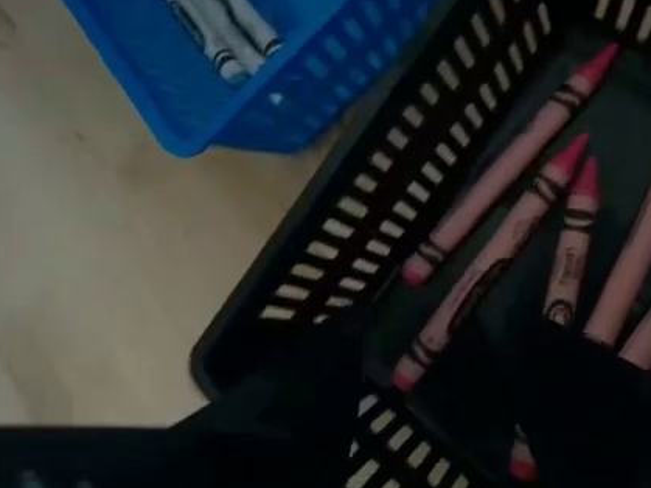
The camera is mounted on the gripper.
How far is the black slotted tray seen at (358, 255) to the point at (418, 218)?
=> 0.9 in.
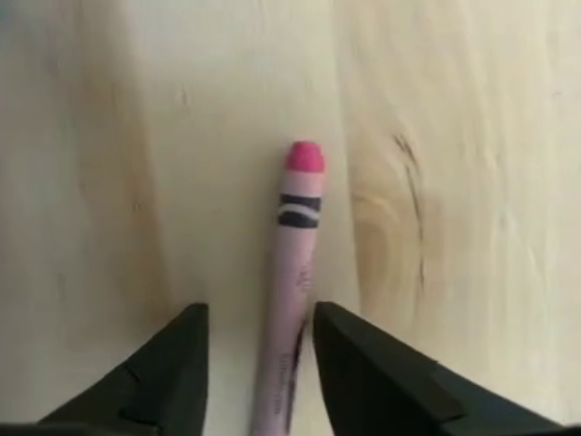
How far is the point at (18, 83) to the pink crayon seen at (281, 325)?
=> 2.9 in.
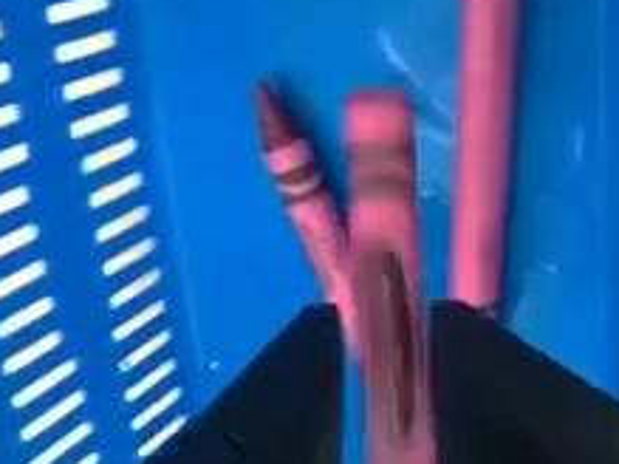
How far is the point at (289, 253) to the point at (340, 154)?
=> 0.9 in.
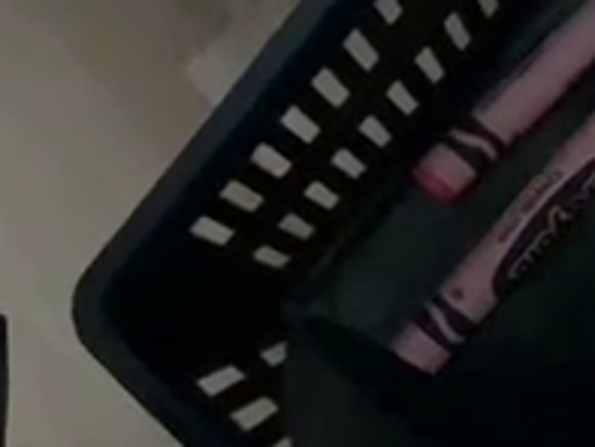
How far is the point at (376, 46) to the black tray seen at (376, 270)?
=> 1.8 in.
